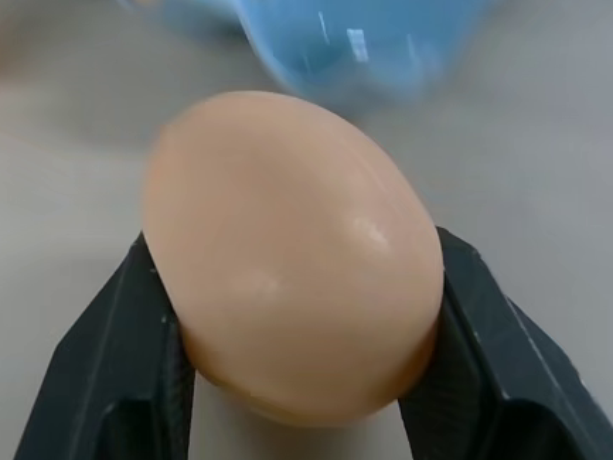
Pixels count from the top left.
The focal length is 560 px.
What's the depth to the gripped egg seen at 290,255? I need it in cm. 6.6 cm
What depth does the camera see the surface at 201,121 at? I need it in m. 0.075 m
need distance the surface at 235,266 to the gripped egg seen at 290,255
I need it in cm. 0.7 cm
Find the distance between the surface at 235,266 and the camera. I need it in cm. 6.6 cm
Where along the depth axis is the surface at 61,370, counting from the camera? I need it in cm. 6.1 cm
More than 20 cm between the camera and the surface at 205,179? no
